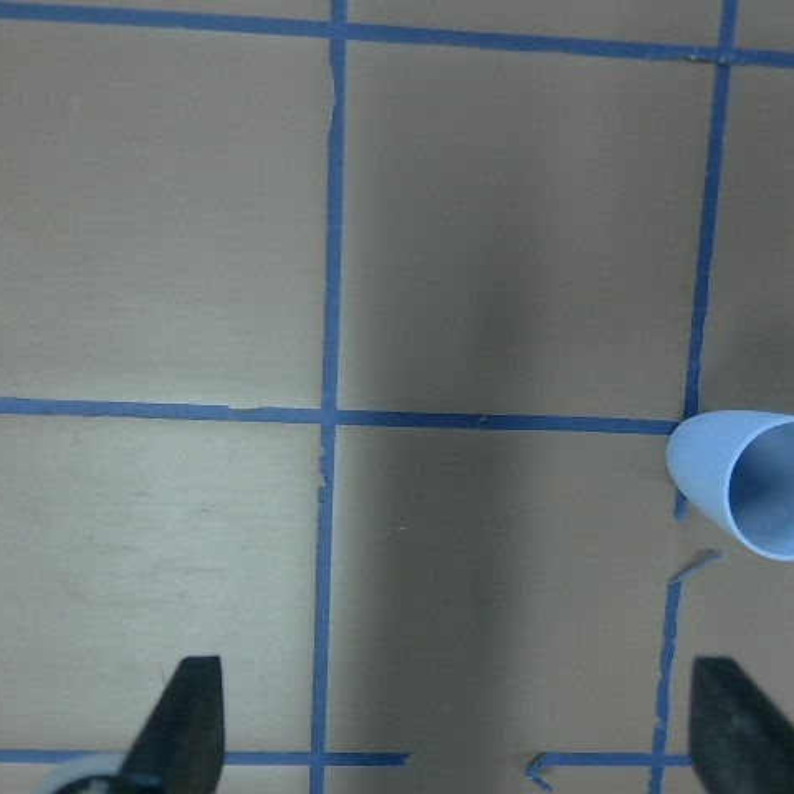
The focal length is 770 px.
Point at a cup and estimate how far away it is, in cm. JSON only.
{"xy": [774, 478], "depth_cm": 48.2}
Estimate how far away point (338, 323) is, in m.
0.495
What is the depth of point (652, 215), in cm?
49.8
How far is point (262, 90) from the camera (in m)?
0.472
